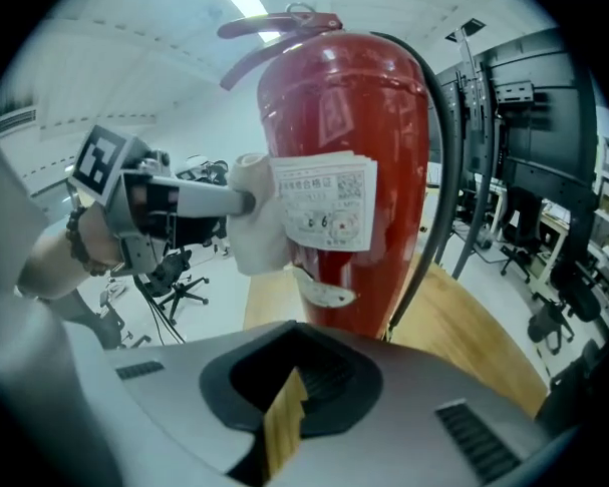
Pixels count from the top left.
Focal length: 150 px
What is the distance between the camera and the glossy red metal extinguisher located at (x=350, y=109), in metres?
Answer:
Around 0.054 m.
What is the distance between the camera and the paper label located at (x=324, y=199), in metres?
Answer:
Around 0.079 m.
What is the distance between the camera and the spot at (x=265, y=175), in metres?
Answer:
Around 0.146 m.
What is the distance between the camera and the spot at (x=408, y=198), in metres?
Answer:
Around 0.077 m.
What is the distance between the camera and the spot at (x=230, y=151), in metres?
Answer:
Around 2.156 m.
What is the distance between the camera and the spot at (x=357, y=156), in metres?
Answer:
Around 0.063 m.
